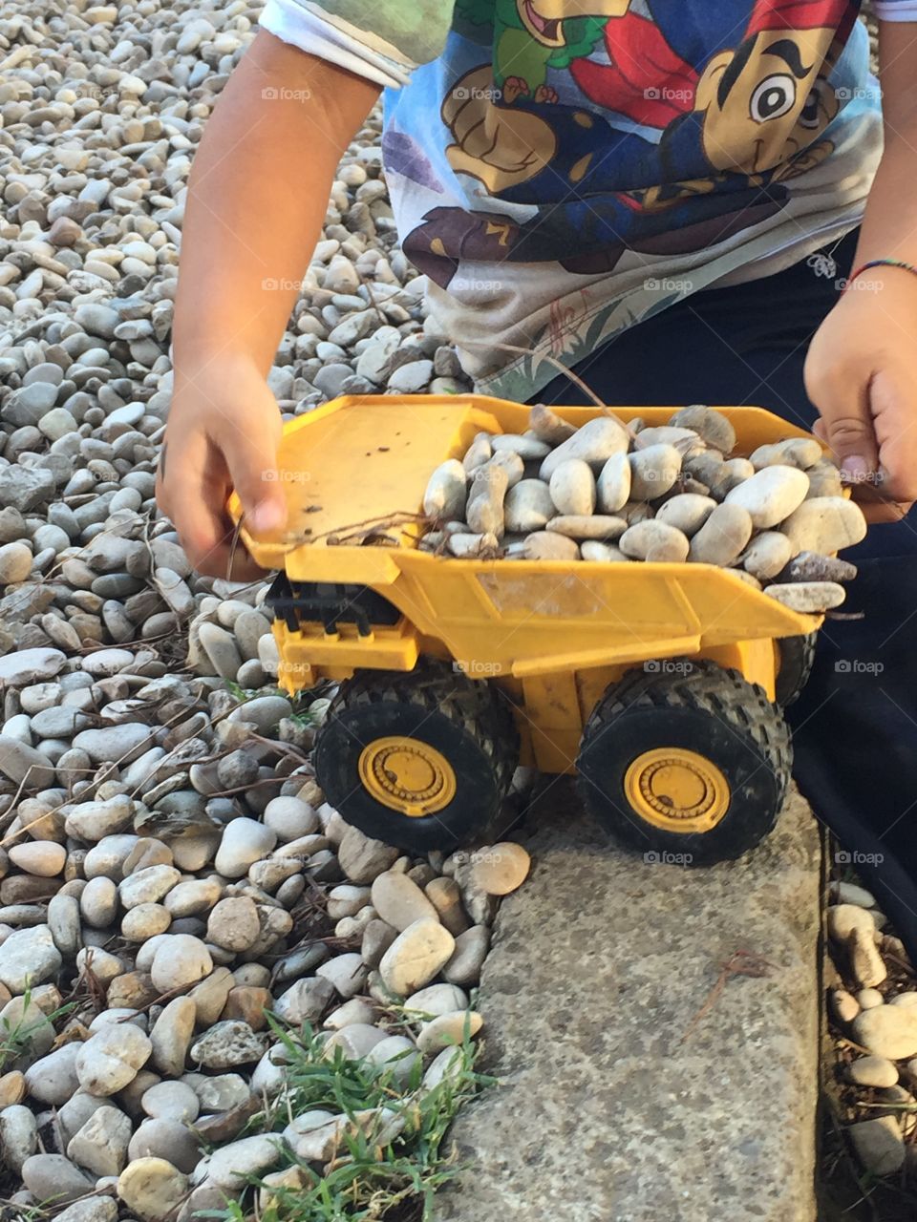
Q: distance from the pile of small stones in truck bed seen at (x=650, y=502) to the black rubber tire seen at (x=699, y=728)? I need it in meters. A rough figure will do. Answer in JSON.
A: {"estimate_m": 0.11}
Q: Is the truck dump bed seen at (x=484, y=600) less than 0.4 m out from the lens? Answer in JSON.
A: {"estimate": false}
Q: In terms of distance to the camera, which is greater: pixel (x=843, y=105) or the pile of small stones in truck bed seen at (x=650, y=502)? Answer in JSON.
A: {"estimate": "pixel (x=843, y=105)"}
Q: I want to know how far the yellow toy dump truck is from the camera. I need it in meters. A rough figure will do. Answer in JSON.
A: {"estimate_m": 0.85}
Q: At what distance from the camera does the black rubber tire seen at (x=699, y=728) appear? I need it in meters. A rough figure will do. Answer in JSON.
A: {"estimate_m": 0.84}
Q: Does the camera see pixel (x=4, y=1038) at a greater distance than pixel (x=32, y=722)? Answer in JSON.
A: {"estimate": false}
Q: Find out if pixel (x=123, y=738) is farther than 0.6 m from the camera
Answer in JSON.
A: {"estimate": true}
